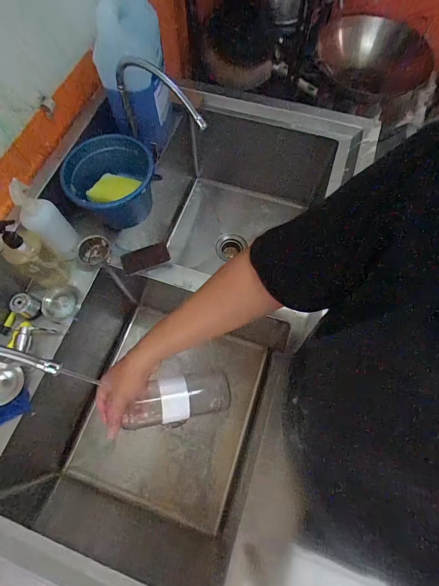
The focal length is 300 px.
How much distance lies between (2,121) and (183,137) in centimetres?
44.4

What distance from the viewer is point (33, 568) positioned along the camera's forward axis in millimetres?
491

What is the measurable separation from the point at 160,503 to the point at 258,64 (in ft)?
3.489

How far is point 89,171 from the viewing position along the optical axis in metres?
0.675

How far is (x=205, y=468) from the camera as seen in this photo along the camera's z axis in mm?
810

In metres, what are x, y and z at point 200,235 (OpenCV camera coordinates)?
(-0.067, -0.203, 1.061)

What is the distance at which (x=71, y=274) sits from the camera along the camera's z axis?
696 mm

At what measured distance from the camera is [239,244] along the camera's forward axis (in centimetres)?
107.7

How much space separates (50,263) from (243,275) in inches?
18.25

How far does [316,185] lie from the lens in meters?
1.082

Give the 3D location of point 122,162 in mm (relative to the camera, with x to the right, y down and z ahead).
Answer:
(-228, -308, 702)

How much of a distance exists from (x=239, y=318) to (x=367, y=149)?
0.631 meters

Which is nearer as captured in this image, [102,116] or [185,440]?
[102,116]

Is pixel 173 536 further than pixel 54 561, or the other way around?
pixel 173 536

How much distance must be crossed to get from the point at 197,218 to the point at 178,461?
75.0cm

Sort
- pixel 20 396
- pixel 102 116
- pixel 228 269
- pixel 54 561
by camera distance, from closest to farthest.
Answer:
1. pixel 228 269
2. pixel 54 561
3. pixel 20 396
4. pixel 102 116

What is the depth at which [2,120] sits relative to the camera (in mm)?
529

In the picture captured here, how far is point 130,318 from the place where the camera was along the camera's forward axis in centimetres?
91.6

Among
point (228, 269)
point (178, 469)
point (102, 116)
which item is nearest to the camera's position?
point (228, 269)

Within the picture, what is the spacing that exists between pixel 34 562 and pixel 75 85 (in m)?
0.865

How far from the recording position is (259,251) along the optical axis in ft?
1.391

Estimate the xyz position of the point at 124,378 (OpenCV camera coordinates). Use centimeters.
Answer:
(-15.4, 13.7, 48.7)

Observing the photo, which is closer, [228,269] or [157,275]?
[228,269]
